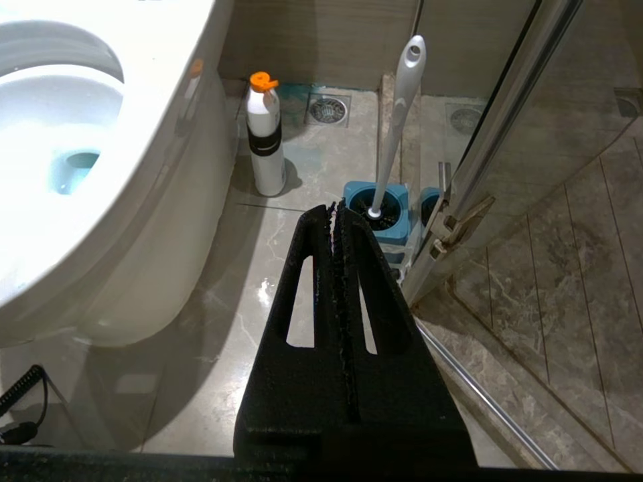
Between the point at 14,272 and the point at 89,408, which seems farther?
the point at 89,408

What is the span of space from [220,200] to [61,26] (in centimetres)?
39.3

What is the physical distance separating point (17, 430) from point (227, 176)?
1.788 ft

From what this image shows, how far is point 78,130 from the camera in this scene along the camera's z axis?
60.9 cm

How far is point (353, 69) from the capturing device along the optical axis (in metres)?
0.995

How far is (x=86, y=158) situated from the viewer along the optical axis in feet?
2.066

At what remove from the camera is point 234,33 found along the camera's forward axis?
936mm

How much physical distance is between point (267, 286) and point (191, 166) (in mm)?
249

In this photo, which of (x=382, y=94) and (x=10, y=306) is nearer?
(x=10, y=306)

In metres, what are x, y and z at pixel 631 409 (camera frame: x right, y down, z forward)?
(0.479, 0.261, 0.701)

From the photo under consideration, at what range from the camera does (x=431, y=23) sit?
82.0cm

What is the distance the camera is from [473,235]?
0.514 metres

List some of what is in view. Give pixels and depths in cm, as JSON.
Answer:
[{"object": "white bottle", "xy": [266, 141], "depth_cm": 73.8}]

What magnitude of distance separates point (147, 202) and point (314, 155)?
52.1 centimetres

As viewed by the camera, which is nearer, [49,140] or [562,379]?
[49,140]

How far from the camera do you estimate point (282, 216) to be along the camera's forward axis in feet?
2.813

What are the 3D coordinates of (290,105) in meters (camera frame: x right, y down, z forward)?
(-0.074, -0.316, 1.009)

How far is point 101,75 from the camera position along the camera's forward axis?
552mm
